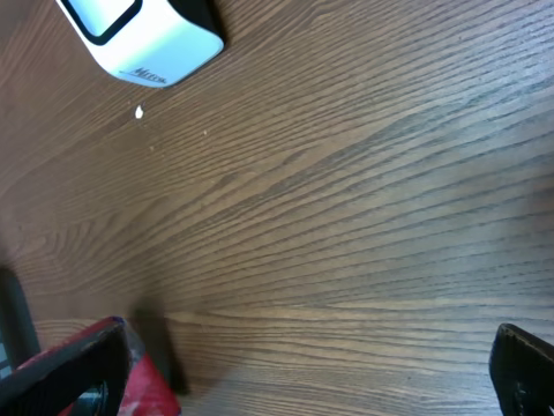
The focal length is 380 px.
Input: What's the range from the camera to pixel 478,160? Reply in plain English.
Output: Pixel 478,160 sits 20.8 centimeters from the camera.
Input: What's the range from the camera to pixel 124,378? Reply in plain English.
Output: Pixel 124,378 sits 9.8 centimeters from the camera.
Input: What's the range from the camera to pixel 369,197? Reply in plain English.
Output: Pixel 369,197 sits 25.3 centimeters from the camera.
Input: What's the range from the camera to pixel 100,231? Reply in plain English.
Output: Pixel 100,231 sits 46.1 centimeters from the camera.
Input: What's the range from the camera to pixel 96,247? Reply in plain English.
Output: Pixel 96,247 sits 47.5 centimeters from the camera.
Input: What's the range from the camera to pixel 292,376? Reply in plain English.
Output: Pixel 292,376 sits 32.6 centimeters from the camera.
